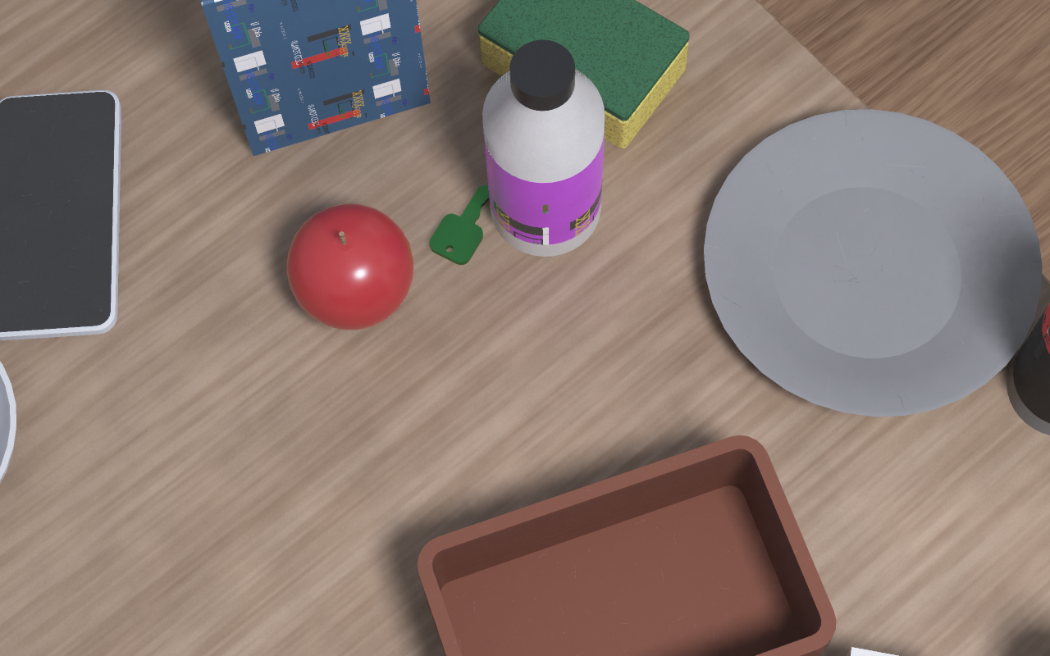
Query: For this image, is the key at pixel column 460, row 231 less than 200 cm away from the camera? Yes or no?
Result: Yes.
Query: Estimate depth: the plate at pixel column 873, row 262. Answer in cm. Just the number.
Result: 96.0
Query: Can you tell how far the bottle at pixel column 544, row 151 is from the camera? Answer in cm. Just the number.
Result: 87.0
